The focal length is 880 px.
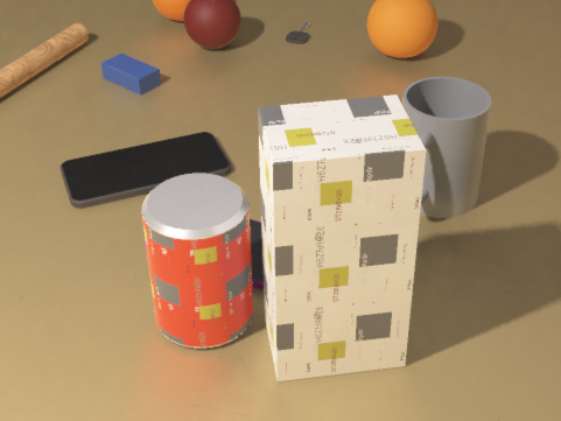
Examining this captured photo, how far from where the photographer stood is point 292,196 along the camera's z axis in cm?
52.7

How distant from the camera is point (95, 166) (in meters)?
0.825

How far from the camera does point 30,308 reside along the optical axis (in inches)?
26.95

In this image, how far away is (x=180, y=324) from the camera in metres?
0.633

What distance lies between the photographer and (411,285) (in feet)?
1.920

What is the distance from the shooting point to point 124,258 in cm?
73.1

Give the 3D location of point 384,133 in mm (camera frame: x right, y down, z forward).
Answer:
(63, -47, 534)

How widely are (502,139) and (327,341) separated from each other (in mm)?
359

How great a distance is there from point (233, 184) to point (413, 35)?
1.378ft

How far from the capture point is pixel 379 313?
0.596 meters

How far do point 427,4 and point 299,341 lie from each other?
50.8cm

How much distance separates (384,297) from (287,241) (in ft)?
0.281

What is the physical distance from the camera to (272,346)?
0.634 metres

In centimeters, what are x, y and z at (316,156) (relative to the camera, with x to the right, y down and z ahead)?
(2.1, -3.1, 51.5)

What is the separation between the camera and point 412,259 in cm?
57.2

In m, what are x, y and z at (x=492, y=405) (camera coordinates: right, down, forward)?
(0.143, 0.132, 0.604)
